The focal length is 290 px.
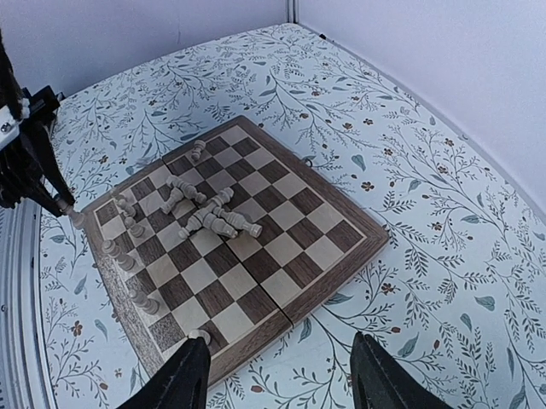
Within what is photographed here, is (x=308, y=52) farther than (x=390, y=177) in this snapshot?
Yes

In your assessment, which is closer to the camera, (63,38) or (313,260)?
(313,260)

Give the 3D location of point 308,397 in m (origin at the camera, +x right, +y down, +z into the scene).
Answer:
(0.032, 0.183, 0.231)

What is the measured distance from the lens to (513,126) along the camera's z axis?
0.354 meters

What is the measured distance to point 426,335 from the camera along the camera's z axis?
0.836ft

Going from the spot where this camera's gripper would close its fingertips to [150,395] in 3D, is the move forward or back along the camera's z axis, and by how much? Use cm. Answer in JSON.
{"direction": "back", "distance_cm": 3.6}

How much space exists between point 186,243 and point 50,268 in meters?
0.223

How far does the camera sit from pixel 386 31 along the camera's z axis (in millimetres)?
516

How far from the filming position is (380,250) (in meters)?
0.296

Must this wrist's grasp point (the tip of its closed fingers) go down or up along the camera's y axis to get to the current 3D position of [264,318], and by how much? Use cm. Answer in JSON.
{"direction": "down", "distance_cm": 5.5}

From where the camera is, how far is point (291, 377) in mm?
243

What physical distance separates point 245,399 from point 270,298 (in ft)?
0.342

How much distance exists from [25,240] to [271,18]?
862mm

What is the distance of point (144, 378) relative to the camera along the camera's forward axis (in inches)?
9.52

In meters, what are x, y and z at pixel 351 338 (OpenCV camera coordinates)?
(0.077, 0.136, 0.263)

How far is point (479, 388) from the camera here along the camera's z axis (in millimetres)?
209

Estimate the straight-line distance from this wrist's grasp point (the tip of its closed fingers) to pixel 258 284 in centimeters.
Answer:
18.7

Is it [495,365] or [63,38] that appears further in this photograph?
[63,38]

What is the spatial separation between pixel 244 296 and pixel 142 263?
122 mm

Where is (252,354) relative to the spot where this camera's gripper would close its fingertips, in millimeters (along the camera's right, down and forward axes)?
(-21, 84, 144)

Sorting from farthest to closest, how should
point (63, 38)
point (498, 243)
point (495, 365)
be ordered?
point (63, 38)
point (498, 243)
point (495, 365)

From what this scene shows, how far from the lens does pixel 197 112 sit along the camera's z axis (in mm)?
492

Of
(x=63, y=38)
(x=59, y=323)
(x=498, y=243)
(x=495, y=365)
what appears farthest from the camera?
(x=63, y=38)

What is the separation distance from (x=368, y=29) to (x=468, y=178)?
412 millimetres

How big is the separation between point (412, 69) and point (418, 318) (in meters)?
0.482

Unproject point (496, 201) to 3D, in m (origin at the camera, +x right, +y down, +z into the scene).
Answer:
(0.330, -0.002, 0.347)

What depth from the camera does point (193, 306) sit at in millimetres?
266
